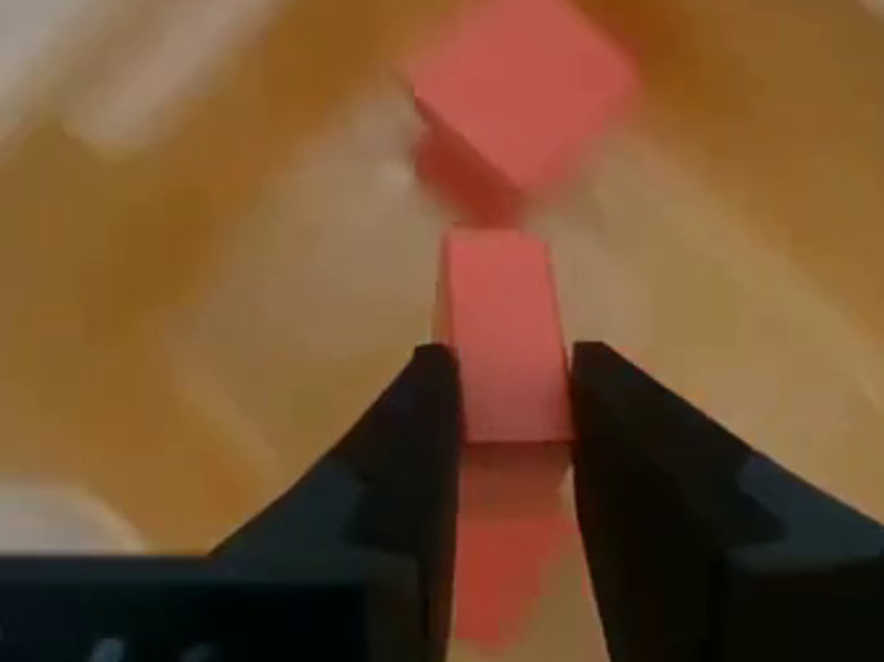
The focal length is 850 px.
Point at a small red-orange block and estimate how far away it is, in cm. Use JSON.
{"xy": [499, 301], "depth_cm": 11.3}
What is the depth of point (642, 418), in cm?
8.2
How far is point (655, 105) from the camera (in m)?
0.199
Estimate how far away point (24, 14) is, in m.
0.209
